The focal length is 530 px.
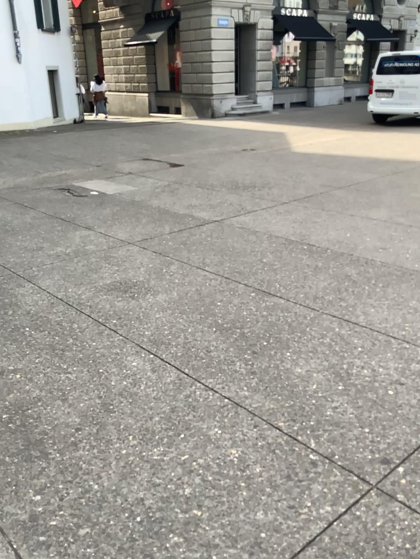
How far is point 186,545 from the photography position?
1.76m

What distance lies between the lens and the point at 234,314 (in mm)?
3403

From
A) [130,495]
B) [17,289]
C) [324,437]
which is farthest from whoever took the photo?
[17,289]

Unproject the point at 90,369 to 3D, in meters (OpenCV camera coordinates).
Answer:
(-0.63, 0.48, 2.83)

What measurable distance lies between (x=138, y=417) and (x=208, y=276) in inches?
69.3

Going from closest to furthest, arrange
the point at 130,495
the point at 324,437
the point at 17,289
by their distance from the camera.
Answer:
1. the point at 130,495
2. the point at 324,437
3. the point at 17,289

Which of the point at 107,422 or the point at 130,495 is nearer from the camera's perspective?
the point at 130,495

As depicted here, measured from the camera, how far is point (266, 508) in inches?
74.8

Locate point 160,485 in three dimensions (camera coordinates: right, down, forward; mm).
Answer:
(-186, 782, 2021)

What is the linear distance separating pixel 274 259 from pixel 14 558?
10.0 ft

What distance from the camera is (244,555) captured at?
172 centimetres

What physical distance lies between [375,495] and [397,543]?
0.67 ft

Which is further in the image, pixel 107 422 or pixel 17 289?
pixel 17 289

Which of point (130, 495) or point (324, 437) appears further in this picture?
point (324, 437)

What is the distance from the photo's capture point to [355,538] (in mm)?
1765

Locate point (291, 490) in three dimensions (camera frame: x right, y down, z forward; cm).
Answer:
(30, 78, 197)

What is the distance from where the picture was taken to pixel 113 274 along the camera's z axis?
4.15 meters

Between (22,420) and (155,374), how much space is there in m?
0.68

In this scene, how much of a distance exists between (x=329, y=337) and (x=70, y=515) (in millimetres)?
1751

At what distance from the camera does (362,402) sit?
2473mm

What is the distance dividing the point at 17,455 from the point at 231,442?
89cm

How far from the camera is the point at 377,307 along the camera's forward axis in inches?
135

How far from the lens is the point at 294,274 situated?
4.03 m
